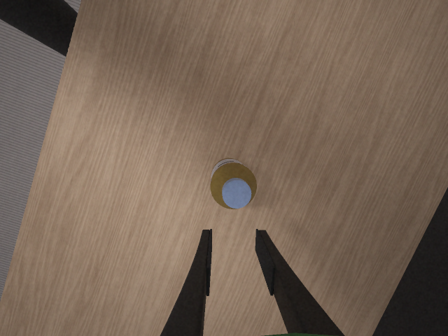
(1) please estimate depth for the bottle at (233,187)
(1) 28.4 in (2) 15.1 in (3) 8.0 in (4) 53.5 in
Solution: 3
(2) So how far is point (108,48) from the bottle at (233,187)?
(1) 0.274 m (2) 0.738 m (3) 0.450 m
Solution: 1
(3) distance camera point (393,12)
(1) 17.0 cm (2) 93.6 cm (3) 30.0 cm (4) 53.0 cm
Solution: 3
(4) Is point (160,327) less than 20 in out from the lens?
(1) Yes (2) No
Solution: 1
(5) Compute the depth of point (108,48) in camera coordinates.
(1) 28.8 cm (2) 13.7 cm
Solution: 1
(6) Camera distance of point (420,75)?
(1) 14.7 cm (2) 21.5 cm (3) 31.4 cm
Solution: 3
